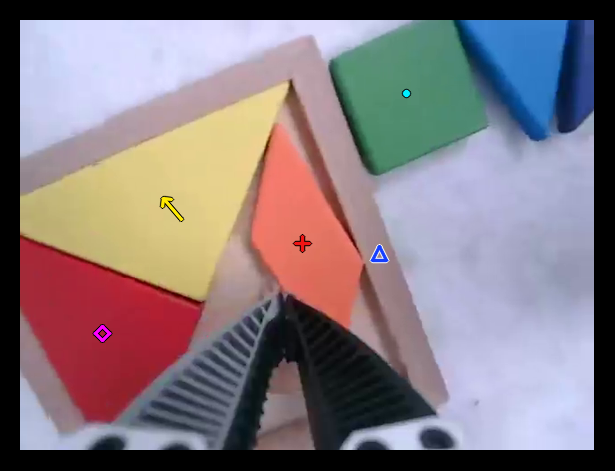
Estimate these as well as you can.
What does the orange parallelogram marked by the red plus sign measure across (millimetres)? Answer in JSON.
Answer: {"value_mm": 25}
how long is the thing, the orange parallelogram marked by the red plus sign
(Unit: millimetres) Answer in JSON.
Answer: {"value_mm": 53}
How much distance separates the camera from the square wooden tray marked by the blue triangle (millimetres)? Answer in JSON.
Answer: {"value_mm": 120}
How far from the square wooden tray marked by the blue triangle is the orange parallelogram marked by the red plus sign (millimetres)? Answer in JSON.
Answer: {"value_mm": 23}
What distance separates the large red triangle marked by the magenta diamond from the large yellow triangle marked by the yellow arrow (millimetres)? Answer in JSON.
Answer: {"value_mm": 44}
